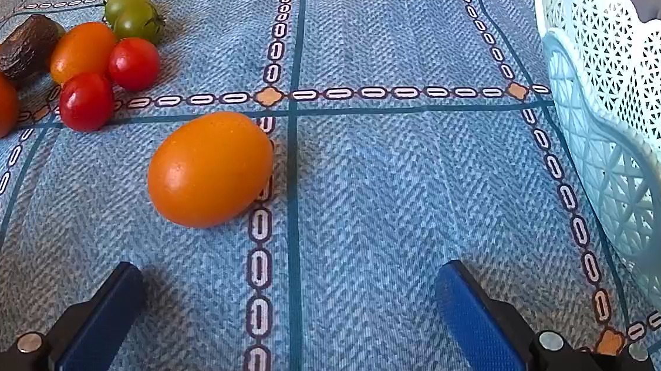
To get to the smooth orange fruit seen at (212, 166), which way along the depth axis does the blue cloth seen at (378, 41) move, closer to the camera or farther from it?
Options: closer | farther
closer
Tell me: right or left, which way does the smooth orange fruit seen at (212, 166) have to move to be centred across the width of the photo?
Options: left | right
right
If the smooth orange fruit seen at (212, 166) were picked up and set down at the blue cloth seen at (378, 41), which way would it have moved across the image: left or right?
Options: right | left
right
